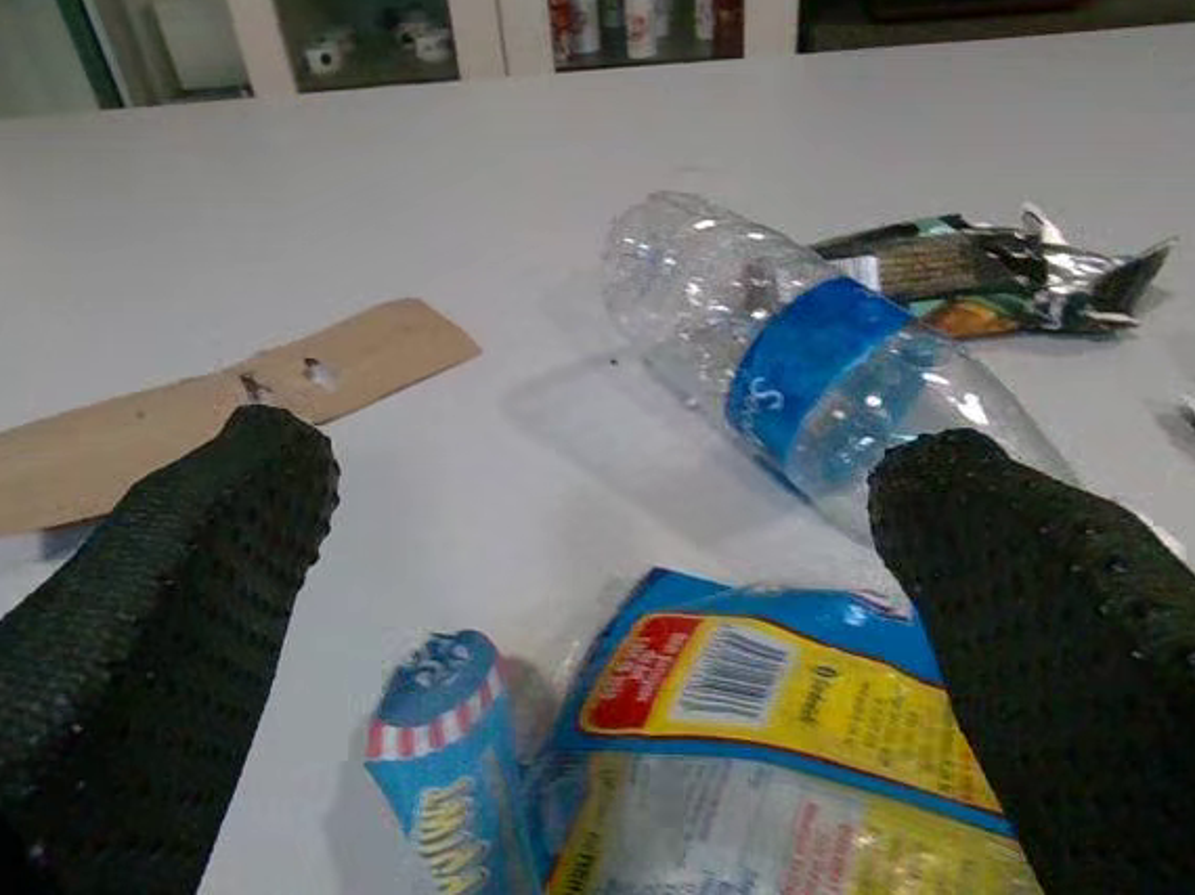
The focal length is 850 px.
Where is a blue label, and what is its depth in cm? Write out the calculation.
Position in the image: (839, 319)
Endpoints: (740, 433), (866, 290)
Span in the image = sqrt((866 - 740)**2 + (433 - 290)**2) = 191 px
Physical span ~ 4.6 cm
Distance from the camera = focal length * physical span / span in the image = 850 * 4.6 / 191 = 20.5 cm
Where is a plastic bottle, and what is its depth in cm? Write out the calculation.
Position in the image: (774, 344)
Endpoints: (758, 456), (885, 300)
Span in the image = sqrt((885 - 758)**2 + (456 - 300)**2) = 201 px
Physical span ~ 4.8 cm
Distance from the camera = focal length * physical span / span in the image = 850 * 4.8 / 201 = 20.3 cm
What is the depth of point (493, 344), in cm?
29.6
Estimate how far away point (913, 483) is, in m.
0.095
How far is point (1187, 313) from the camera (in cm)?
26.2
